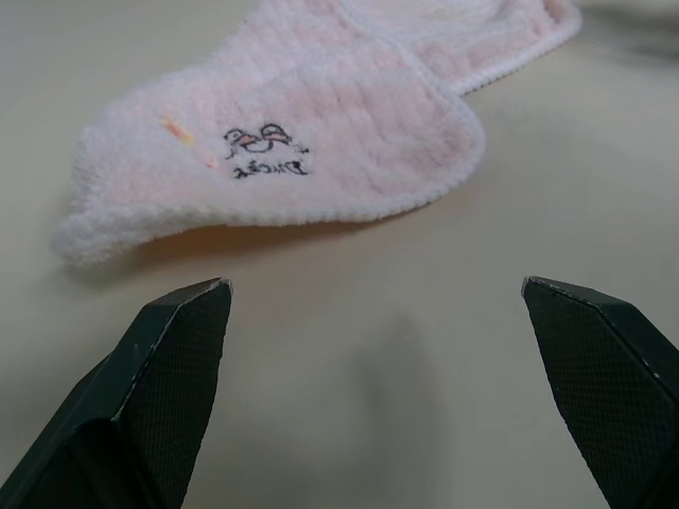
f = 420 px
Quick sanity check: the spot at <408, 382> more than 200 millimetres out from the camera?
A. No
B. Yes
Answer:
A
Estimate how far from the lens the spot at <114, 165> is.
A. 27 millimetres
B. 151 millimetres
C. 47 millimetres
D. 84 millimetres
Answer:
B
please estimate depth for the spot at <418, 450>
A. 51 millimetres
B. 116 millimetres
C. 77 millimetres
D. 34 millimetres
Answer:
B
The spot at <625, 474> — depth?
A. 37 millimetres
B. 65 millimetres
C. 20 millimetres
Answer:
B
How far into the scene is the spot at <651, 368>, counting from the camera?
A. 22 millimetres
B. 60 millimetres
C. 37 millimetres
Answer:
B
